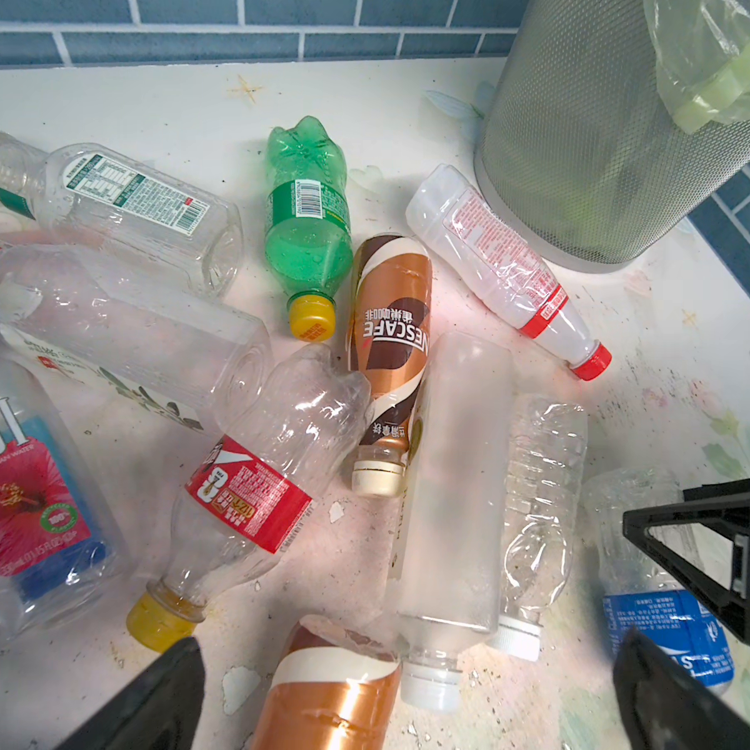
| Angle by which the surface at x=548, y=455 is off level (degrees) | 10° |
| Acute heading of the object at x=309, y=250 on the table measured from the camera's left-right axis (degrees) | 85° |
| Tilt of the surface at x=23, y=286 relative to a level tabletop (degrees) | 24° |
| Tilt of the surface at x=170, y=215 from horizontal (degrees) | 1° |
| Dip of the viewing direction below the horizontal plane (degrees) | 59° |
